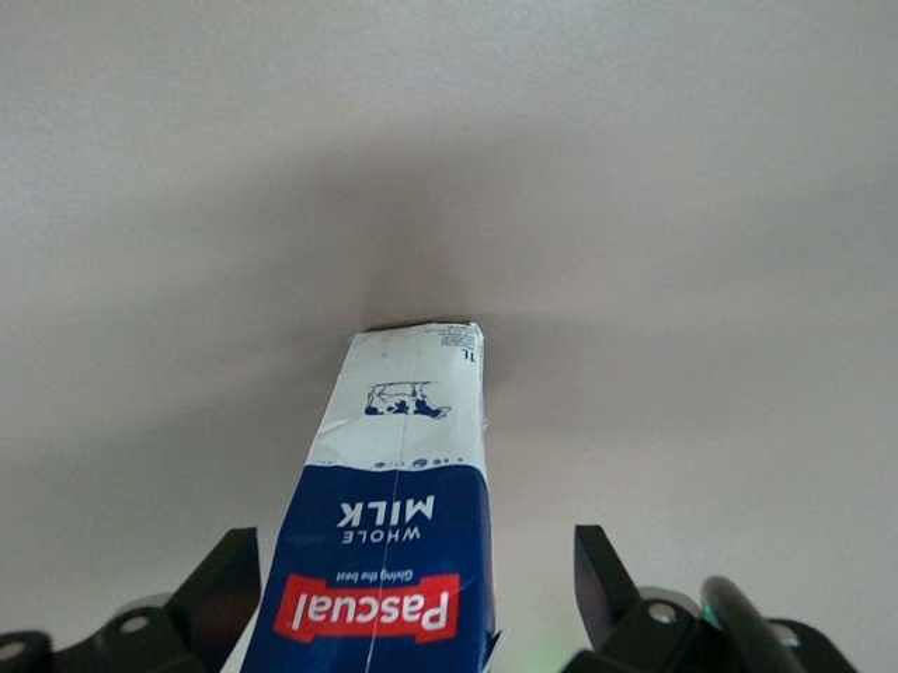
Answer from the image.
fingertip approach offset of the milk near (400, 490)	1.2cm
